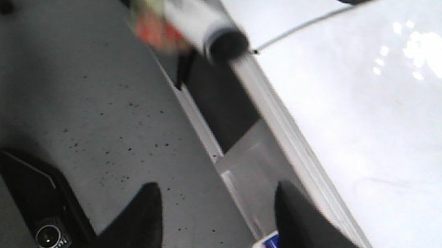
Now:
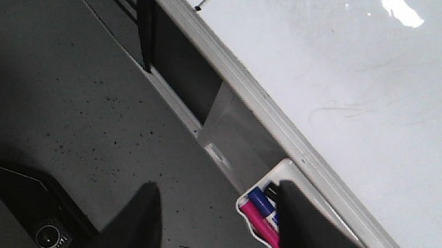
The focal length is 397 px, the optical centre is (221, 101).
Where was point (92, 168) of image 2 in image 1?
[102, 171]
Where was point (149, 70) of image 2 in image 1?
[179, 87]
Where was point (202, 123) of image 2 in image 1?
[224, 151]
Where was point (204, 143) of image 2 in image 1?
[221, 170]
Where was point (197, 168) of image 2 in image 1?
[206, 189]
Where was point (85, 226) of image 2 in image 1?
[86, 229]
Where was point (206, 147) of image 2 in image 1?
[223, 174]
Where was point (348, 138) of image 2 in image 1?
[396, 215]
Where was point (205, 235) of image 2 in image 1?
out of view
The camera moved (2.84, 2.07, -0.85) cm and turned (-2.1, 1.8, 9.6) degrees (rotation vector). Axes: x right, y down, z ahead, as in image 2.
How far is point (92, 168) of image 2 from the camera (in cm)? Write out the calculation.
Match in image 1: (102, 171)
Lens distortion: small
Without the rotation = (102, 171) rotated by (2.1, -1.8, -9.6) degrees = (101, 177)
Parallax in x = 101 - 92 = 9 px, too small to triangulate
Depth by eye: about 106.7 cm
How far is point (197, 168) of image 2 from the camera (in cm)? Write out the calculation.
Match in image 1: (206, 189)
Lens distortion: small
Without the rotation = (206, 189) rotated by (2.1, -1.8, -9.6) degrees = (207, 176)
Parallax in x = 207 - 197 = 10 px
Pixels from centre = 207 - 221 = -14 px
Depth = (focal length * move right - pixels from centre * move ahead) / parallax = (397 * 2.84 - (-14) * (-0.85)) / 10 = (1127.48 - 11.9) / 10 = 1115.58 / 10 = 111.6 cm
